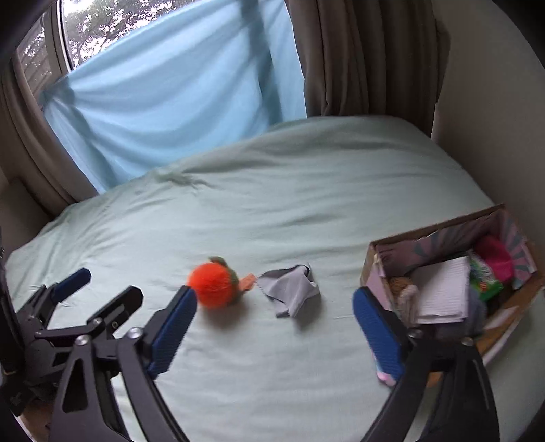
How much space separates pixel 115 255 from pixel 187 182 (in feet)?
0.952

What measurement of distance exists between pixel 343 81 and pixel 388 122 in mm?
195

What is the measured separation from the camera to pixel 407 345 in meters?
0.062

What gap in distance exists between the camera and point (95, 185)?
0.901 m

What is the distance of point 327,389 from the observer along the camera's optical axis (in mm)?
199

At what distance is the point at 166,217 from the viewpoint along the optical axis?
1.600ft

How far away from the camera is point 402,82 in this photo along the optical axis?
0.568 meters

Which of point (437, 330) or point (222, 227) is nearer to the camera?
point (437, 330)

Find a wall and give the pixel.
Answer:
[495, 118]

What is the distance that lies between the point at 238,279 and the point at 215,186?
0.970 feet

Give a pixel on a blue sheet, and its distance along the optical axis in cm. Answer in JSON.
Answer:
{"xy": [177, 101], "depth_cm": 72.1}

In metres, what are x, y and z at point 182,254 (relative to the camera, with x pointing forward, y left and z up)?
(0.398, 0.184, -0.066)

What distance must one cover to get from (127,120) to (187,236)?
2.488 feet

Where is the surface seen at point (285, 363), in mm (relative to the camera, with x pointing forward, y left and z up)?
(235, -18, -190)

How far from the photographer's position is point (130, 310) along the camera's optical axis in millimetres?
119

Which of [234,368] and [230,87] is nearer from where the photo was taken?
[234,368]

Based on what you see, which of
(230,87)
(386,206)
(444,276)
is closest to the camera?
(444,276)

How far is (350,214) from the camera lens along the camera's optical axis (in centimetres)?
37.9

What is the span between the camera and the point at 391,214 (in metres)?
0.358

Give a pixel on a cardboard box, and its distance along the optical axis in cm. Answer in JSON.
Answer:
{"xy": [427, 235], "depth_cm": 21.6}
